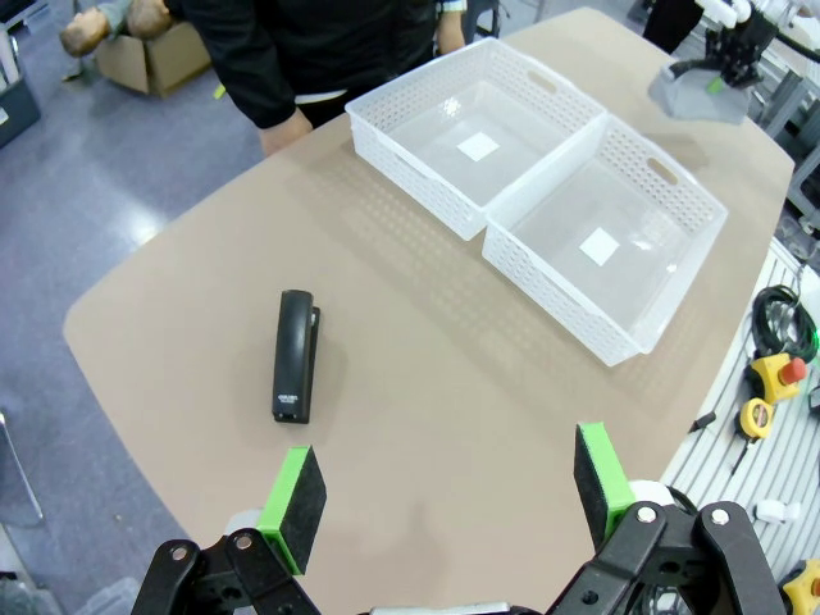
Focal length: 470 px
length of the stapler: 117 millimeters.
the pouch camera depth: 576 millimeters.
